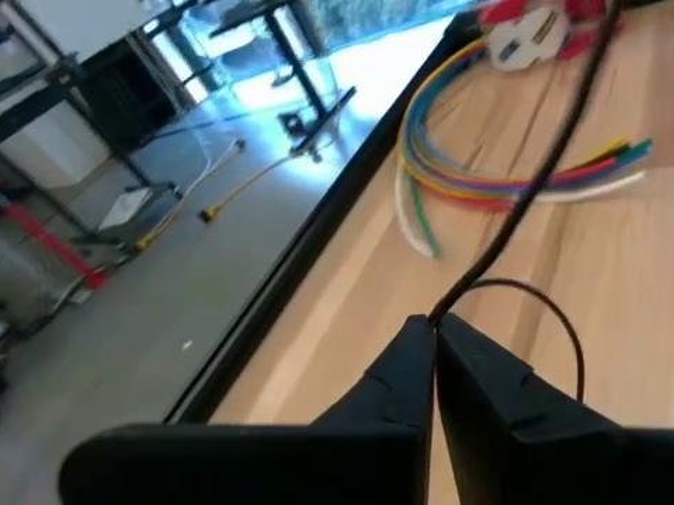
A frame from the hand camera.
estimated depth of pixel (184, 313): 211 cm
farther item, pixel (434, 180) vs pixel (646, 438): pixel (434, 180)
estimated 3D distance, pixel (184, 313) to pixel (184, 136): 263 cm
